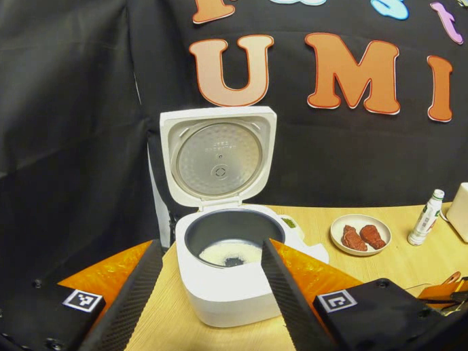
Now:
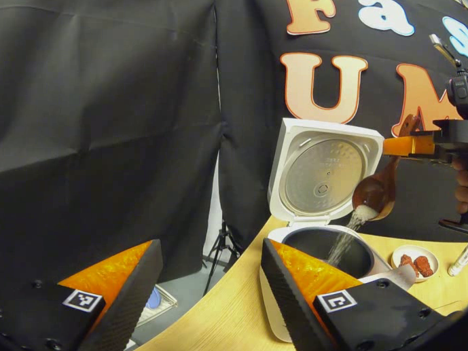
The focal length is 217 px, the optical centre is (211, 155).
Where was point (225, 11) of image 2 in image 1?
[136, 11]
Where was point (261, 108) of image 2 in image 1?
[180, 99]
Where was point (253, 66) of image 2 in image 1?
[164, 61]
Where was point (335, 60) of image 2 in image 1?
[241, 41]
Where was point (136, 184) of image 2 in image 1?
[68, 191]
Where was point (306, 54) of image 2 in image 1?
[212, 40]
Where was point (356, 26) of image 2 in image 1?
[262, 5]
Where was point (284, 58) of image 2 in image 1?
[192, 48]
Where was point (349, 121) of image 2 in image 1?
[262, 98]
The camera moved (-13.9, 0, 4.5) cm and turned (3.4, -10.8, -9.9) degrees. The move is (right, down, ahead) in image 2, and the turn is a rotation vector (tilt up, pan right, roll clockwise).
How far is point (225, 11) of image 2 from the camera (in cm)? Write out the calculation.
Same point in image 1: (136, 11)
Lens distortion: too large to triangulate
Depth by eye ≈ 79.8 cm
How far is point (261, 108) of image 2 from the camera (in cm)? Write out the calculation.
Same point in image 1: (180, 99)
Lens distortion: too large to triangulate
Depth by eye ≈ 87.1 cm
